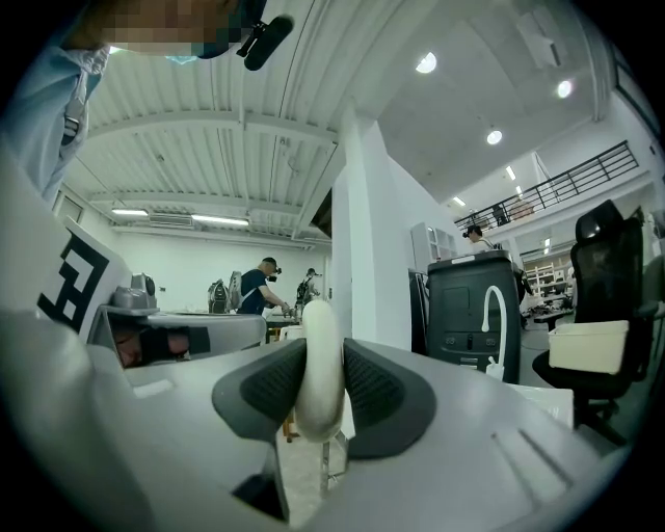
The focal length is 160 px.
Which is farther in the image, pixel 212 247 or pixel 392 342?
pixel 212 247

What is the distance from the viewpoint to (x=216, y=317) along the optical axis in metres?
0.10

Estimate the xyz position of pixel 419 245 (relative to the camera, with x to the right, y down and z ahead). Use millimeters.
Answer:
(1305, -259, 2146)

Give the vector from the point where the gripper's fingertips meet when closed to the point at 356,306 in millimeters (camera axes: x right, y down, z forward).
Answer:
(143, 174, 703)

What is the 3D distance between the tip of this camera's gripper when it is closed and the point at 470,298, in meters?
0.97

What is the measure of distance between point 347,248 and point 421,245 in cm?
121.5

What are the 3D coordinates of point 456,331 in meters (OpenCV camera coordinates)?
(0.706, 0.387, 0.705)

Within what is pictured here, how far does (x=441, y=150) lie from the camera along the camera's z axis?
3.96 m

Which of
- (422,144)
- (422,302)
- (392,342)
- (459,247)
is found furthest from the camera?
(422,144)

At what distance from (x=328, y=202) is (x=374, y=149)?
68.82 inches

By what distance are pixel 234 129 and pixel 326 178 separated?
1.22 meters

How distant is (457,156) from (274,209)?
240.28 inches

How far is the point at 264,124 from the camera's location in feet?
3.85

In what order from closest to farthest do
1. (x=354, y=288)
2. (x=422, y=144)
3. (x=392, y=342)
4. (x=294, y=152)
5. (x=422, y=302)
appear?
(x=392, y=342)
(x=354, y=288)
(x=422, y=302)
(x=294, y=152)
(x=422, y=144)

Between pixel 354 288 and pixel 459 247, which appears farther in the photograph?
pixel 459 247

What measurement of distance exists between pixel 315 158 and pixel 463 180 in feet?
20.02

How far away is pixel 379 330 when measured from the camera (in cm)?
65.1

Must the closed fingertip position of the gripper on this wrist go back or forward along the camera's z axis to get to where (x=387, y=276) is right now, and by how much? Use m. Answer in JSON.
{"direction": "forward", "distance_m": 0.618}

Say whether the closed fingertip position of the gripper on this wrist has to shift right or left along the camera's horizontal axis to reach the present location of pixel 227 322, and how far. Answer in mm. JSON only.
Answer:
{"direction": "left", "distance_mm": 75}

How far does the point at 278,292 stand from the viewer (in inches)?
150.25

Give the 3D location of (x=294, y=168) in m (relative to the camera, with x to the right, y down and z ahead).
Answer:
(-0.520, -1.345, 2.016)

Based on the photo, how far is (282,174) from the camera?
211.8cm

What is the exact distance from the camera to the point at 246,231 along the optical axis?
3812 millimetres

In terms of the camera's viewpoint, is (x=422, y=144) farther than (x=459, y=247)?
Yes

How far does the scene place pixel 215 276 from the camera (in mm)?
3345

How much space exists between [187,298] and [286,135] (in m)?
4.07

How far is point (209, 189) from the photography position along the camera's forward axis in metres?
2.27
